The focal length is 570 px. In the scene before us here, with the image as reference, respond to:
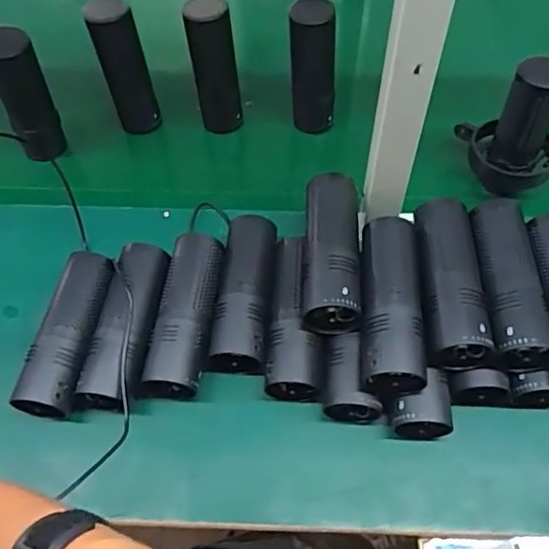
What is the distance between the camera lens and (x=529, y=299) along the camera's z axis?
510mm

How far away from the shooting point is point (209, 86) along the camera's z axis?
27.85 inches

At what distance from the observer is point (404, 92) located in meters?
0.473

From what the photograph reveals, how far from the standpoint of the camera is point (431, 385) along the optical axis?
1.668ft

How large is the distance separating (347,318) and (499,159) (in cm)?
29.8

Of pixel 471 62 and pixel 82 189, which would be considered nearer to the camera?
pixel 82 189

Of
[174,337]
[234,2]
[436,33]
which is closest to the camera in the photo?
[436,33]

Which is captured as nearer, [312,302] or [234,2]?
[312,302]

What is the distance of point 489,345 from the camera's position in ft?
1.572

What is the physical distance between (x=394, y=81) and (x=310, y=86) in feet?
0.845

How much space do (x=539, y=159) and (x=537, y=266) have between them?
0.192 metres

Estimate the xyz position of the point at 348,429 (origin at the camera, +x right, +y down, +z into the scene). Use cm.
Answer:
(7.1, 14.9, 55.0)

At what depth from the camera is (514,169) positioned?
66.0cm

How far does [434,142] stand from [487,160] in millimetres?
100

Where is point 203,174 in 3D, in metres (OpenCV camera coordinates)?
(-0.089, -0.126, 0.714)

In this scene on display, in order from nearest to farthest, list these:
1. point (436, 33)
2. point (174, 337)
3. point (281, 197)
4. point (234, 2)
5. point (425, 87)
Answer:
point (436, 33), point (425, 87), point (174, 337), point (281, 197), point (234, 2)

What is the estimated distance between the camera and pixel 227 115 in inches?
29.18

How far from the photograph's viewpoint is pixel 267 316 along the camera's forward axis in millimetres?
558

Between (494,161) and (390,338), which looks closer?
(390,338)

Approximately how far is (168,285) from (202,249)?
5.1cm

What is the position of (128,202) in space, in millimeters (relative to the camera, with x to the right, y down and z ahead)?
(-179, -88, 699)

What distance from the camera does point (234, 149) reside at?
761 millimetres

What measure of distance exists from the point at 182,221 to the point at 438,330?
33.4 centimetres
